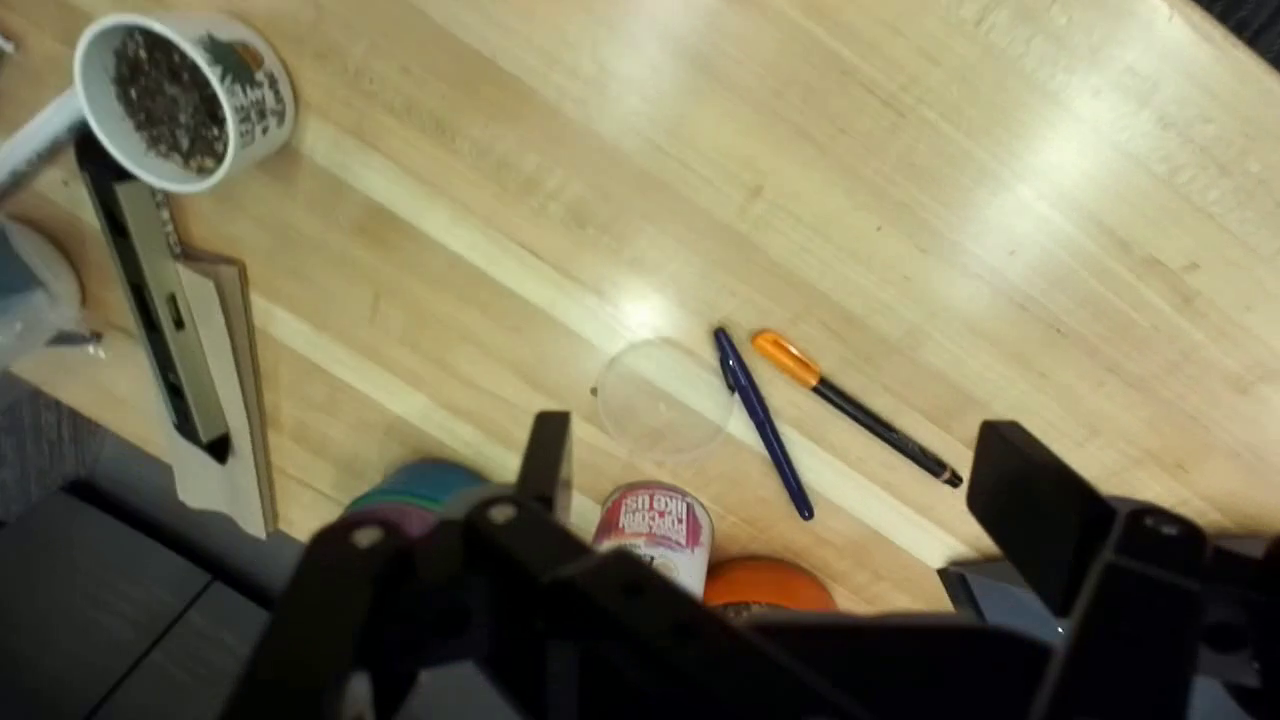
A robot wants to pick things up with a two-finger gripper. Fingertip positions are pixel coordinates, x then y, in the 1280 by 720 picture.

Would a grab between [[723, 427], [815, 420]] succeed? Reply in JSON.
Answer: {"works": true}

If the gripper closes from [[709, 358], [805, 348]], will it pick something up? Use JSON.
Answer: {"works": false, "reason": "off_balance"}

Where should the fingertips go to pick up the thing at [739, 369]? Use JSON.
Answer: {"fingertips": [[743, 431], [794, 417]]}

